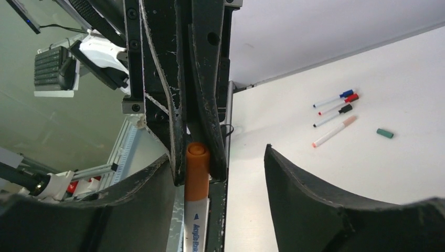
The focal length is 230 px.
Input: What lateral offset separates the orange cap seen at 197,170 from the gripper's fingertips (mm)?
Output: 11 mm to the left
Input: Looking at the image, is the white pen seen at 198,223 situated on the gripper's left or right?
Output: left
